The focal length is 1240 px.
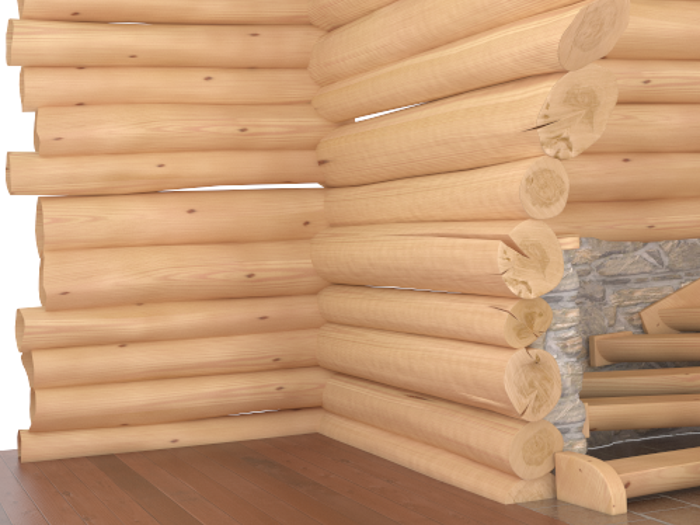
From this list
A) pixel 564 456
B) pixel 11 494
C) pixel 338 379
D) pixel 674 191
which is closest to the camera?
pixel 564 456

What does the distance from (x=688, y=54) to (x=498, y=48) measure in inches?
102

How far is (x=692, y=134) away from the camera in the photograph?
9096 mm

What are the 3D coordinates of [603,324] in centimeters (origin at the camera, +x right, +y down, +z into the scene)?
(181, 44, 894)

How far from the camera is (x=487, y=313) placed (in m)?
7.41

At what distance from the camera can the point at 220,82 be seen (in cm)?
971

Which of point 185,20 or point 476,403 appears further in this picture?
point 185,20

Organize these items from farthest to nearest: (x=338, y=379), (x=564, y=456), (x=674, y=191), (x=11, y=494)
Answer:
(x=338, y=379)
(x=674, y=191)
(x=11, y=494)
(x=564, y=456)

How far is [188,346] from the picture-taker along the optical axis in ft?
31.8

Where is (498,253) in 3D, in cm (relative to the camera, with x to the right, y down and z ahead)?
(85, -5, 713)

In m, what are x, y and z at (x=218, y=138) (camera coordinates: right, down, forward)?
(-1.03, -0.97, 9.69)

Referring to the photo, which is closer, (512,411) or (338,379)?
(512,411)

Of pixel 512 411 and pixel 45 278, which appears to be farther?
pixel 45 278

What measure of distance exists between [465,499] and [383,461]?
1361mm

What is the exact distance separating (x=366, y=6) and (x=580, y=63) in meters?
2.75

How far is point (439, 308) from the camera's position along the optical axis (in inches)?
315

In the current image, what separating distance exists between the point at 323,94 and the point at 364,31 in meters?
1.05

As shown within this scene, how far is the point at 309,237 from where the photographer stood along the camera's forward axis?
398 inches

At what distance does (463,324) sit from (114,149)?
331cm

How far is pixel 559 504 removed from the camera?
23.5 ft

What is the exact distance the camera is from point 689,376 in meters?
8.27

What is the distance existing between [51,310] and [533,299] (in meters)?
3.88

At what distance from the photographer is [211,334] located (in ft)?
32.0
